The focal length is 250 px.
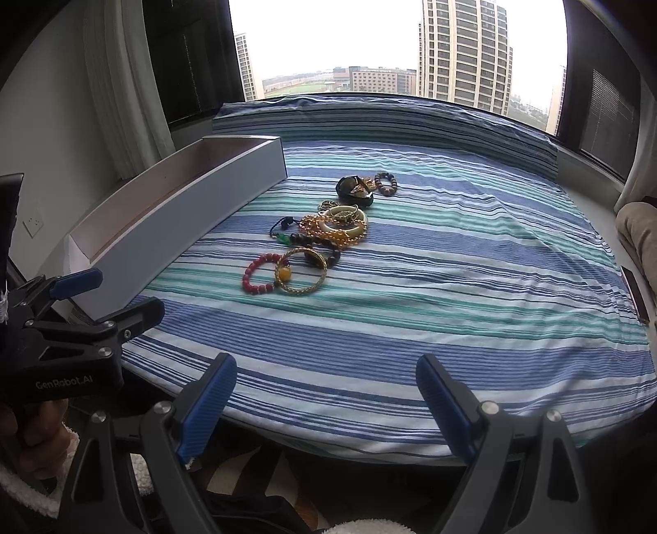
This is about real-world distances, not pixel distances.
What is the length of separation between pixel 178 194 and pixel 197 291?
0.16m

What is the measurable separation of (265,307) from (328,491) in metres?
0.27

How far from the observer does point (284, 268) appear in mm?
328

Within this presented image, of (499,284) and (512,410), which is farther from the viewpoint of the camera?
(499,284)

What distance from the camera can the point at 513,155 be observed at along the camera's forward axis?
55.1 centimetres

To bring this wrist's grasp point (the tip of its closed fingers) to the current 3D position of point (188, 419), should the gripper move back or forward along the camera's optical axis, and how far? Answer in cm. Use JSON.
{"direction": "back", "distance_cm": 6.0}

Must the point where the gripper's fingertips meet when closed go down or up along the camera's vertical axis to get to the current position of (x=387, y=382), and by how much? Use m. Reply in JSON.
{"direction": "down", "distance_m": 0.062}

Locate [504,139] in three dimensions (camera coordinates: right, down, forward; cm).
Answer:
(55.0, -44.1, 53.5)

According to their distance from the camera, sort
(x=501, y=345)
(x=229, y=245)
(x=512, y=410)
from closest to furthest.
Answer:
(x=512, y=410)
(x=501, y=345)
(x=229, y=245)

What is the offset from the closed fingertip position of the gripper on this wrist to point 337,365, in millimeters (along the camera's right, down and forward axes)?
(12, 48, 122)

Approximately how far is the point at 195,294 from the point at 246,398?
0.18 meters

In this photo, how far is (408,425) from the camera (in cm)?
20.2

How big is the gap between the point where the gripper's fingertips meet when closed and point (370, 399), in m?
0.13

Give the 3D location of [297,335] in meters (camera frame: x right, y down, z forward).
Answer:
(-0.031, 0.058, 0.277)

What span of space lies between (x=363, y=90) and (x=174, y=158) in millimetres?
663

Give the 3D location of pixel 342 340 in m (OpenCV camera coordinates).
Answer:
(0.019, 0.062, 0.270)

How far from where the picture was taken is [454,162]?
1.826ft

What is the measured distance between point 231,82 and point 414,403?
110.5 centimetres

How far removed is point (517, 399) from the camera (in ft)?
0.64

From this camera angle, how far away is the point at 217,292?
328mm

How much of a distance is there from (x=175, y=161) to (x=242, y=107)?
361mm

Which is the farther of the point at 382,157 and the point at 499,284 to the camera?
the point at 382,157

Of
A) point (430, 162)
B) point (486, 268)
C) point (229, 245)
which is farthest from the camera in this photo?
point (430, 162)

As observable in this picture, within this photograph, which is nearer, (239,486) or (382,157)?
(239,486)

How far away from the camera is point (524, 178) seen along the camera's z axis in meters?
0.52

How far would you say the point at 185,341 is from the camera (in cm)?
27.8

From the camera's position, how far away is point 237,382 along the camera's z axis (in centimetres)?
24.4
